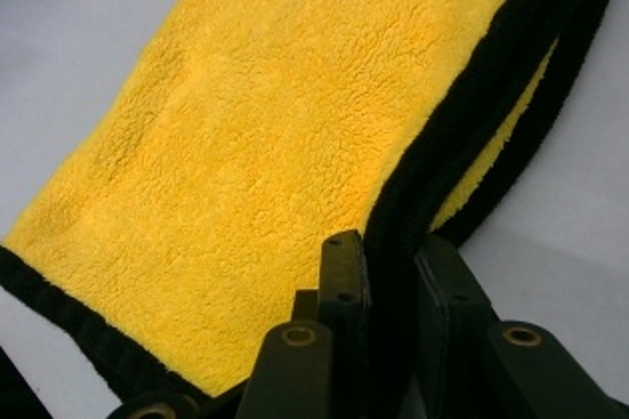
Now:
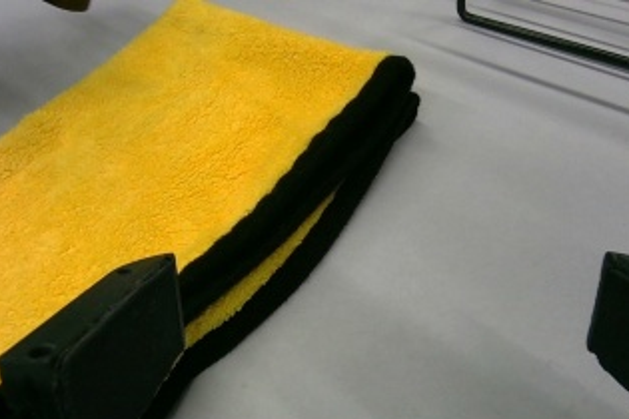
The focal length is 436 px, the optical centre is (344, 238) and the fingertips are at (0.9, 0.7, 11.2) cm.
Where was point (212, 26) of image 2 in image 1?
out of view
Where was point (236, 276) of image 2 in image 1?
[469, 157]
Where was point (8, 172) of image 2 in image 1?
[151, 115]
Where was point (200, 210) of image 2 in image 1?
[397, 99]
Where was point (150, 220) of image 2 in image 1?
[341, 125]
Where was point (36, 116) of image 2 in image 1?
[154, 46]
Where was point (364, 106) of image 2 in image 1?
out of view
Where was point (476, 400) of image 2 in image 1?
out of view
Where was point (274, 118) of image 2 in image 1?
out of view
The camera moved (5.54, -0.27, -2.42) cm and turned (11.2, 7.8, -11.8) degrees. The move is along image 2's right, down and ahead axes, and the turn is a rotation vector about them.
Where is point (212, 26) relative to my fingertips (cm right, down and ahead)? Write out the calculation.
Same point in image 1: out of view, so can't triangulate
Estimated depth ≈ 20.8 cm
Right of the camera = (x − centre x) × depth / focal length = (212 − 344) × 20.8 / 436 = -6.3 cm
Down from the camera = (y − centre y) × depth / focal length = (26 − 238) × 20.8 / 436 = -10.1 cm
From the fingertips = (right, down, depth) − fingertips = (-6.3, -10.1, 20.8) − (0.9, 0.7, 11.2) = (-7.2, -10.8, 9.6) cm
Would closing now pinch that exact spot? no
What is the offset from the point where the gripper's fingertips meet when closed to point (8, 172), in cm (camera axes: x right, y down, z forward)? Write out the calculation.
Same point in image 1: (151, 115)
Lens distortion: small
With the camera's turn undone = (151, 115) rotated by (-11.2, -7.8, 11.8) degrees = (108, 154)
Shift in x = 108 − 8 = 100 px
Pixels from centre = 108 − 344 = -236 px
Depth = (focal length × move right − pixels from centre × move ahead) / shift = (436 × 5.54 − (-236) × (-2.42)) / 100 = (2415.44 − 571.12) / 100 = 1844.32 / 100 = 18.4 cm
Right of the camera ≈ -14.3 cm
Down from the camera ≈ -2.9 cm
From the fingertips = (right, down, depth) − fingertips = (-14.3, -2.9, 18.4) − (0.9, 0.7, 11.2) = (-15.2, -3.6, 7.2) cm
Would closing now pinch that exact spot? no
